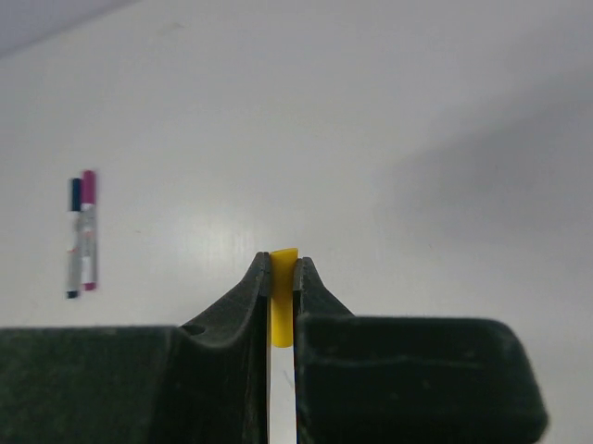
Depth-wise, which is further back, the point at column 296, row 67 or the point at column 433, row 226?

The point at column 296, row 67

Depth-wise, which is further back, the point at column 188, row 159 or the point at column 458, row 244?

The point at column 188, row 159

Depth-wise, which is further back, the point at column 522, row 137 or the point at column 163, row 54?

The point at column 163, row 54

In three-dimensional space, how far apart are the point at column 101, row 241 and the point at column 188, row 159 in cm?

13.8 centimeters

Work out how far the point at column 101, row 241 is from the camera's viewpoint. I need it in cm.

40.7 centimeters

